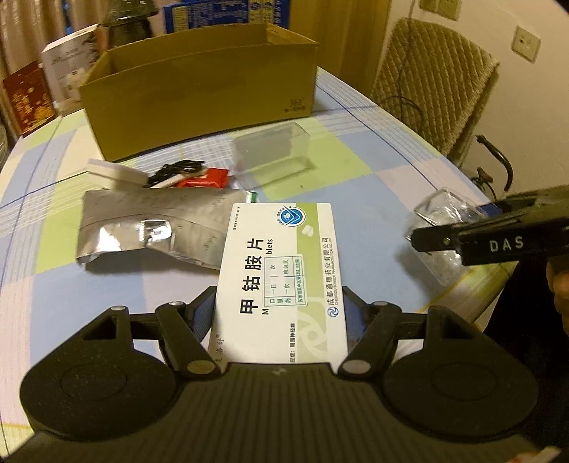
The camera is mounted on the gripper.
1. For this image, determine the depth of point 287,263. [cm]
That's 14.4 centimeters.
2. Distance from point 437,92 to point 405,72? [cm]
~15.2 centimeters
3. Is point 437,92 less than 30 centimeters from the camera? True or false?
False
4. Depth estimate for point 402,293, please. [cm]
Its depth is about 22.0 centimeters.
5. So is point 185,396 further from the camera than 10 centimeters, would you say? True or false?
False
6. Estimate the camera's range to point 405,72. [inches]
The depth is 29.4 inches.
